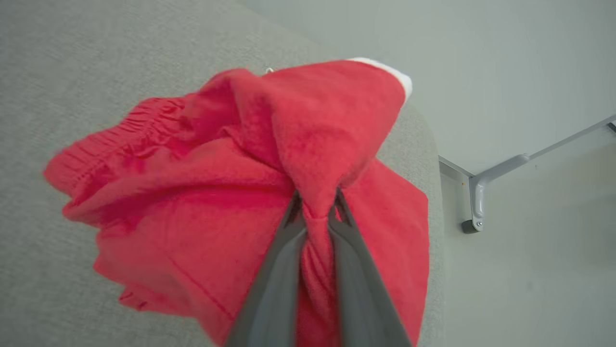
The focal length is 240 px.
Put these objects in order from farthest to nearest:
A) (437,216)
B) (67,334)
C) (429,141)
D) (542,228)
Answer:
(542,228)
(429,141)
(437,216)
(67,334)

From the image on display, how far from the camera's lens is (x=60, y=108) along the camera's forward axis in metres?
0.160

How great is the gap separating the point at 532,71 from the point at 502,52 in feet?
0.298

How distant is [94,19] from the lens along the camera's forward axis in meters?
0.199

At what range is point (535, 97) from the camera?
1.897ft

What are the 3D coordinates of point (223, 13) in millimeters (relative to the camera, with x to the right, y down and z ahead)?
(-100, -187, 276)

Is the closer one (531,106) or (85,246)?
(85,246)

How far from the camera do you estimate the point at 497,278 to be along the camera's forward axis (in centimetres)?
75.8

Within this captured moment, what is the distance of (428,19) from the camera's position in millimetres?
510

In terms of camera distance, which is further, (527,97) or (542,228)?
(542,228)

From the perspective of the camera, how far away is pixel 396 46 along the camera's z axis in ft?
1.887

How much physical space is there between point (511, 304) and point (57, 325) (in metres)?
1.020

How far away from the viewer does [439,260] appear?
246 millimetres

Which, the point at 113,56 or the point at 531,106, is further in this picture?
the point at 531,106

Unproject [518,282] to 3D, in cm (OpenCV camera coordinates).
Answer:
(68.7, 36.0, 75.6)

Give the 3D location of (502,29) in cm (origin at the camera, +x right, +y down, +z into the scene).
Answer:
(41.0, -30.2, 48.6)

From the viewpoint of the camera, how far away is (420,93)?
2.172ft

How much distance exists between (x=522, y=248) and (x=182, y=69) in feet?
3.666

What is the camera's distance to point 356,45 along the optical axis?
1.953ft

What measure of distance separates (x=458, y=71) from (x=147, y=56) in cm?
65.6

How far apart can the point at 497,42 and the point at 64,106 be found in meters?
0.724

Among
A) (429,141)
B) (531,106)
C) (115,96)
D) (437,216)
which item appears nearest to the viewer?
(115,96)

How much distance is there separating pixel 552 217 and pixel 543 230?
0.077 m
